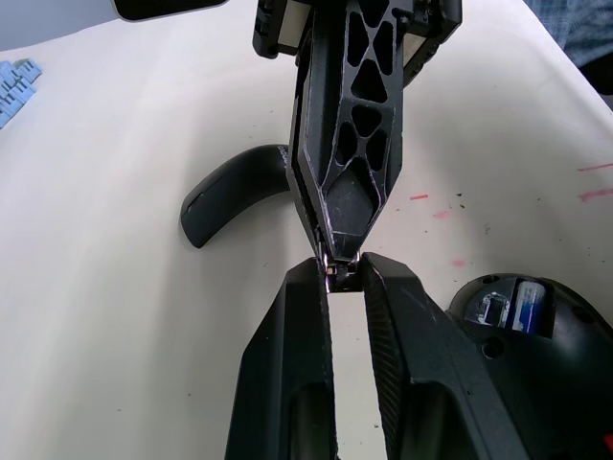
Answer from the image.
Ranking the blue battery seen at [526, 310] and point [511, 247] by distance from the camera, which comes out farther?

point [511, 247]

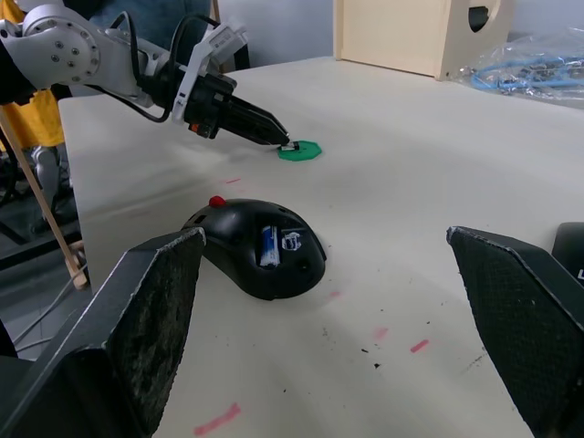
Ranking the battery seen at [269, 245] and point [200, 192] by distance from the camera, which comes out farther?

point [200, 192]

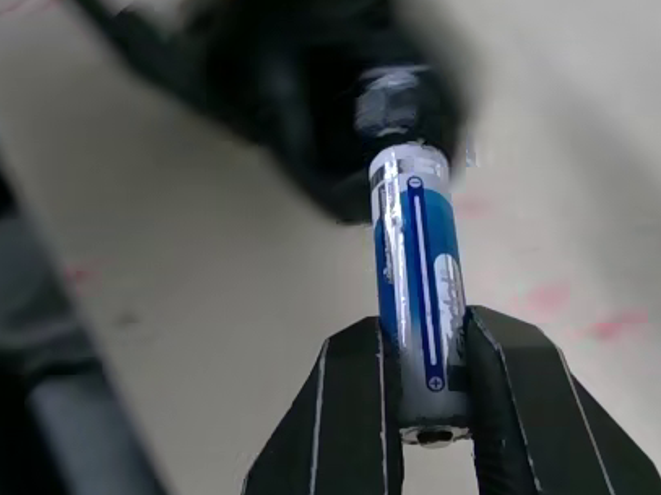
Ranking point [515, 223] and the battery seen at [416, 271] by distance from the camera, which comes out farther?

point [515, 223]

